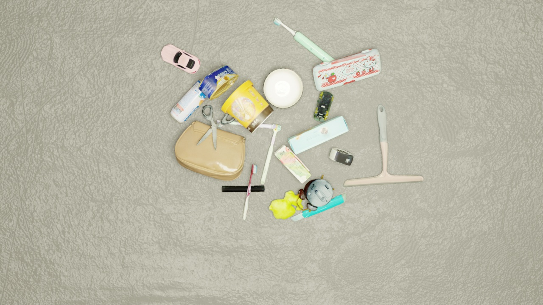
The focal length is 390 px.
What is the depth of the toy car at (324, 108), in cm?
116.9
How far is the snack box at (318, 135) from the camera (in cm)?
115.7
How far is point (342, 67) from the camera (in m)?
1.12
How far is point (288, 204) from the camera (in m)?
1.18
